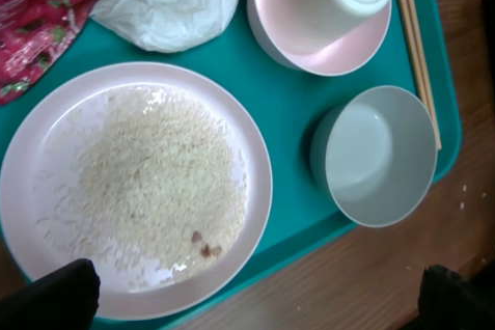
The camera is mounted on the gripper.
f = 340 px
What lateral offset separates the bowl at 374,147 from the gripper's fingertips? 113 mm to the right
how far till the fingertips are even with the bowl at 374,147 235 mm
